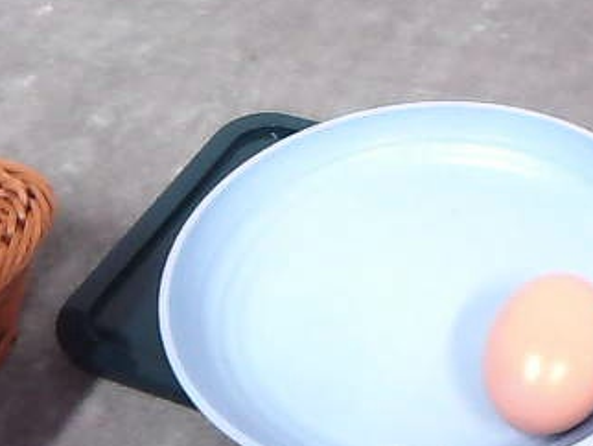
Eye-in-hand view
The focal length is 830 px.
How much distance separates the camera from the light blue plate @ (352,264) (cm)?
Close to 34.4 centimeters.
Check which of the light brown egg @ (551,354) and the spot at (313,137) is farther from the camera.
The spot at (313,137).
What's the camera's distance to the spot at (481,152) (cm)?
Somewhere near 36.6 centimeters.
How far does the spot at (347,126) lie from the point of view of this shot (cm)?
Around 37.7 centimeters.
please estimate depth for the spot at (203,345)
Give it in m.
The depth is 0.311 meters.
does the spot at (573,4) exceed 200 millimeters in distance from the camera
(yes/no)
Yes
